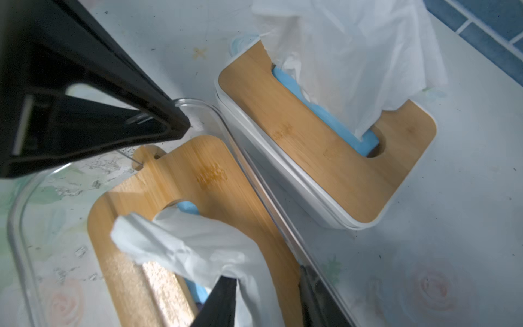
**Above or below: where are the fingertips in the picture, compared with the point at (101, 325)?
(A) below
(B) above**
(B) above

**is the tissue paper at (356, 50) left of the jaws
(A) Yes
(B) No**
(B) No

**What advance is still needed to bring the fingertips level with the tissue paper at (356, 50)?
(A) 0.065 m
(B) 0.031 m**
(A) 0.065 m

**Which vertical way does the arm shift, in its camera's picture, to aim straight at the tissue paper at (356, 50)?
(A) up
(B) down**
(A) up

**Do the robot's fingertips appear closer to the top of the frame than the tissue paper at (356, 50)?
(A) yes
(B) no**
(B) no

